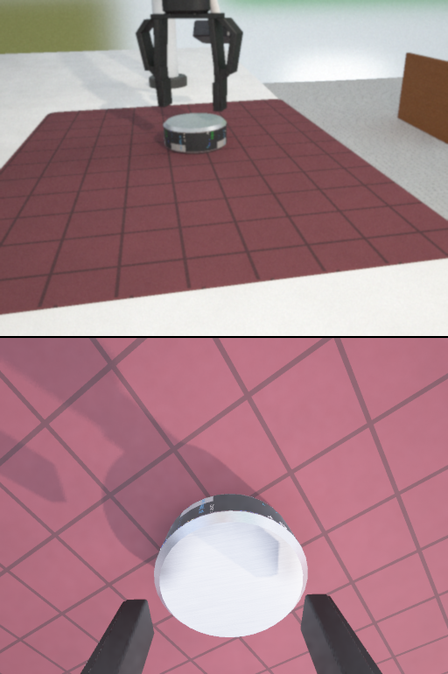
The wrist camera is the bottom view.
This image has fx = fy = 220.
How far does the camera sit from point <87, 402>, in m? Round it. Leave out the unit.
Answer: 0.12
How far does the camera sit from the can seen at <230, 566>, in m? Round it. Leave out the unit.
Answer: 0.11
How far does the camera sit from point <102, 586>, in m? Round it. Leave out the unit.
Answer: 0.16
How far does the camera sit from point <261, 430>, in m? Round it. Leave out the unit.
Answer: 0.12
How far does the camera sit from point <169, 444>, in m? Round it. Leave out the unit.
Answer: 0.12
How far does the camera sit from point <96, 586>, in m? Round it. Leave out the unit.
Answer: 0.16
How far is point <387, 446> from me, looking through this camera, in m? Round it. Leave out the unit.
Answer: 0.13
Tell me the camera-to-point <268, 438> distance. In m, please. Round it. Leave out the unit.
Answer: 0.12
